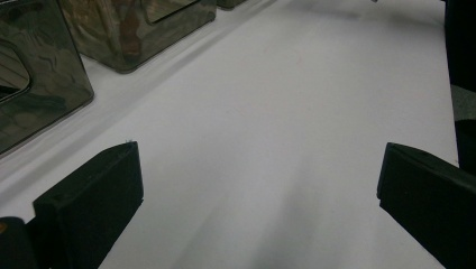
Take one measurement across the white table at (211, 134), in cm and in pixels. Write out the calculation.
Actual size ≈ 31.4 cm
Opposite edges: (40, 134), (454, 134)
Size in the image = 454 - 40 = 414 px
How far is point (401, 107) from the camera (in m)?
0.218
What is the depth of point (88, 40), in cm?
20.4
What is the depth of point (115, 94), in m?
0.193
